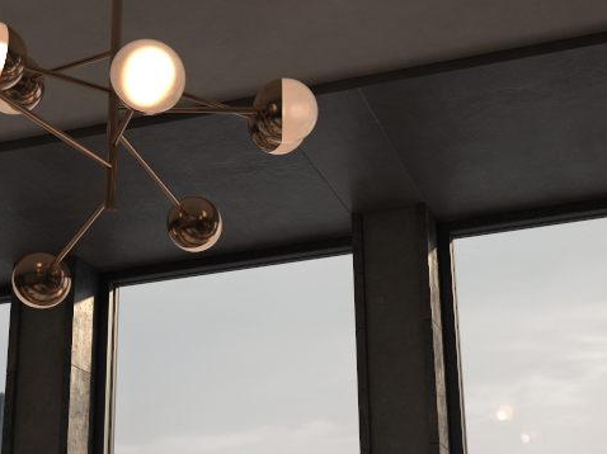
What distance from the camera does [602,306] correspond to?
5.32 metres

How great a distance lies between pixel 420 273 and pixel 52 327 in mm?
2007

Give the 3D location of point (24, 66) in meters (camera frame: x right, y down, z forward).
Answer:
(-0.76, -0.43, 3.17)

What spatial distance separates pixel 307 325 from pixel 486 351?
0.96 metres

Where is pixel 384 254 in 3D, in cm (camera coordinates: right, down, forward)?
(40, 13, 551)

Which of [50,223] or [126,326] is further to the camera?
[126,326]

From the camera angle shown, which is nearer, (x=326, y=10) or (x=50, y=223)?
(x=326, y=10)

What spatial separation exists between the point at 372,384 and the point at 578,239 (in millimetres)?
1259

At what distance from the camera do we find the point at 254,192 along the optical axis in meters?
5.37

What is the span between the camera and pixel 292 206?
5.53 meters

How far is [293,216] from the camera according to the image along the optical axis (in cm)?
564

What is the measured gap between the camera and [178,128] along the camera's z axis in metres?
4.79

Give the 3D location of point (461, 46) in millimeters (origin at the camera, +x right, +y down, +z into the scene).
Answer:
(603, -685, 4306)

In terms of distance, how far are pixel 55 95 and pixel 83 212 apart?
3.41 feet

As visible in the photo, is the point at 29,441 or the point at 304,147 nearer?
the point at 304,147

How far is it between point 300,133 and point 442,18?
3.55ft

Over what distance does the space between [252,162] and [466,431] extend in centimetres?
164

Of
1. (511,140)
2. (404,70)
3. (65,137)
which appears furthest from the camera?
(511,140)

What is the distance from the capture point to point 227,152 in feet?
16.4

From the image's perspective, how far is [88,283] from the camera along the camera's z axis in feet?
20.2

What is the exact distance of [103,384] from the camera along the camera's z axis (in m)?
6.02

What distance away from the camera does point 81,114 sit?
4.77 m

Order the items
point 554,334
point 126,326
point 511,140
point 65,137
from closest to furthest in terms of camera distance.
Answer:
point 65,137 < point 511,140 < point 554,334 < point 126,326
